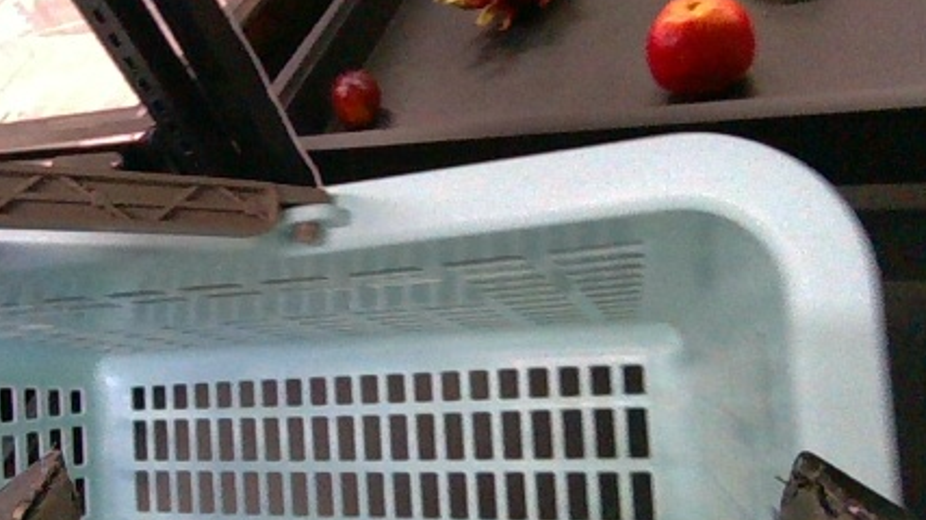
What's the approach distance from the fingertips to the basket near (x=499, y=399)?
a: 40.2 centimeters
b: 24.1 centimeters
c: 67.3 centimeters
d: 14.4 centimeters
b
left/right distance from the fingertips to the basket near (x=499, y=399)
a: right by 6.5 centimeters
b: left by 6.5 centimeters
a
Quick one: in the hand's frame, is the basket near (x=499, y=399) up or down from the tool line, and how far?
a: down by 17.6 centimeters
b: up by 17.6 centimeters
a
